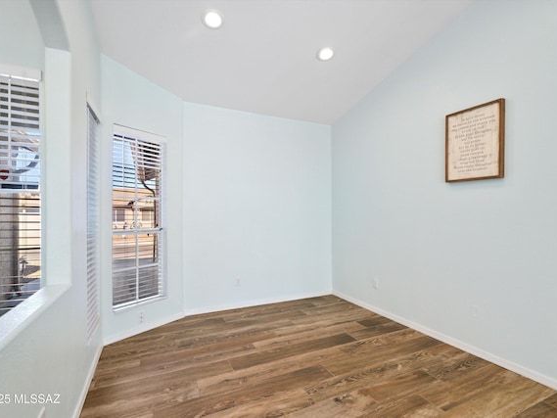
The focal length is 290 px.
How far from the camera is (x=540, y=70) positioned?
2.06 meters

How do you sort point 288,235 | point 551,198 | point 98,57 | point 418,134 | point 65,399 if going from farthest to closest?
point 288,235 > point 418,134 > point 98,57 > point 551,198 > point 65,399

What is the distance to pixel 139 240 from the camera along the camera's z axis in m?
2.99

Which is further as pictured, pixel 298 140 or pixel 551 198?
pixel 298 140

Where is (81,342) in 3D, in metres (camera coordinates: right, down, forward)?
(-1.27, 0.86, 1.94)

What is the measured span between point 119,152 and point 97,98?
0.51 meters

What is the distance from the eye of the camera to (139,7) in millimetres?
2239

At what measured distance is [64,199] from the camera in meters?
1.67

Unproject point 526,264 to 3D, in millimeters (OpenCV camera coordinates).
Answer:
(1865, 420, 2137)

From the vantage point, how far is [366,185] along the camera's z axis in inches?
145

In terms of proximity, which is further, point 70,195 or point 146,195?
point 146,195

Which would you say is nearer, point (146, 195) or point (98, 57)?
point (98, 57)

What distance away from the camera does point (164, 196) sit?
3.20m

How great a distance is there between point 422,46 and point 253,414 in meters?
3.52

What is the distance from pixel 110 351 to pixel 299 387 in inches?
66.5

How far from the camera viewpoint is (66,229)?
1663 millimetres

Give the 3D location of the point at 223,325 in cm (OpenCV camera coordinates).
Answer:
(-59, 126, 317)

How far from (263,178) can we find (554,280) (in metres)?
3.01

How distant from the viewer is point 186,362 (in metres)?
2.40

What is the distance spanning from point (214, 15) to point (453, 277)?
10.1 ft

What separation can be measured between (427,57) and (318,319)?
9.88ft

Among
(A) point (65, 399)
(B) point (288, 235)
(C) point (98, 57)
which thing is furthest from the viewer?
(B) point (288, 235)

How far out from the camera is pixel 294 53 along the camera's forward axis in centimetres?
287
